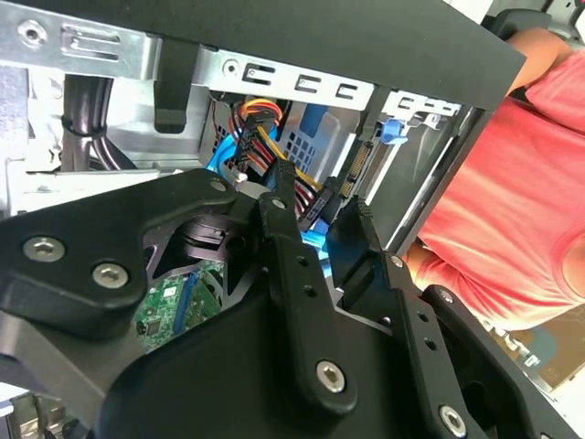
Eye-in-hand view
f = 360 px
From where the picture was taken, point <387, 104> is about seventeen centimetres away.
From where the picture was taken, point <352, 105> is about fifteen centimetres away.
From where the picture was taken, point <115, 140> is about twenty-seven centimetres away.
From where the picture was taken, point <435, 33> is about fifteen centimetres away.
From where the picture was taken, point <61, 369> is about six centimetres away.
